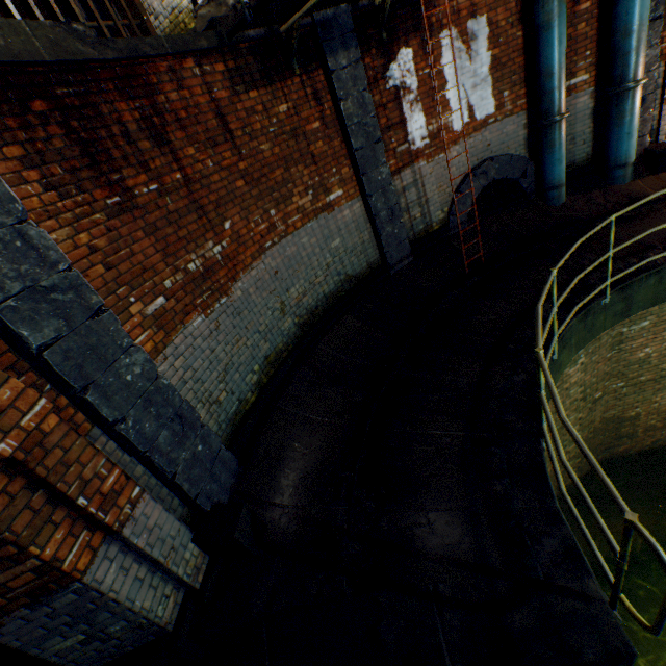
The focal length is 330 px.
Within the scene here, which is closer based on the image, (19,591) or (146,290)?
(19,591)

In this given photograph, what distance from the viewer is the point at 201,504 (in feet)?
11.0

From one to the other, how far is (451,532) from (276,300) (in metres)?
3.74

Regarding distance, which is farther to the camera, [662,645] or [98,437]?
[662,645]

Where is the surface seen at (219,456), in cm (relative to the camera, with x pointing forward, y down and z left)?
(372, 138, 127)

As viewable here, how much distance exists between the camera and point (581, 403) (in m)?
6.42

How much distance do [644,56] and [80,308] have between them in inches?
387

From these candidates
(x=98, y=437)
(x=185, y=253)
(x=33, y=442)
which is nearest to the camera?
(x=33, y=442)

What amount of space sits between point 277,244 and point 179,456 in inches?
130

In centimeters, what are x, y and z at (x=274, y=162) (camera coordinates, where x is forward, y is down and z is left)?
(501, -256, 88)

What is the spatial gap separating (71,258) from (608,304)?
6.75m

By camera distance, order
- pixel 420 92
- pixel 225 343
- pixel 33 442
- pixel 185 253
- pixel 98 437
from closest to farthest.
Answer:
pixel 33 442
pixel 98 437
pixel 185 253
pixel 225 343
pixel 420 92

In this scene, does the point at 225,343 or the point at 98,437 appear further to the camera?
the point at 225,343

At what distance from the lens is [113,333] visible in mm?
2854

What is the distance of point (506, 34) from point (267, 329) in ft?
22.9

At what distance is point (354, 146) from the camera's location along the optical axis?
18.7 feet

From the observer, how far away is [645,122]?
21.9 feet

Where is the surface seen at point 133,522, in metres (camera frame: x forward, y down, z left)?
(2.72, 1.55, 1.63)

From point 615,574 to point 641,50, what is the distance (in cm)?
831

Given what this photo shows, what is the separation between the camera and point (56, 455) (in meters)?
2.32

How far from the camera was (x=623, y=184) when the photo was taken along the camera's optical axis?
6984mm

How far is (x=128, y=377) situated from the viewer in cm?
290

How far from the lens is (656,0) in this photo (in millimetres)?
5734
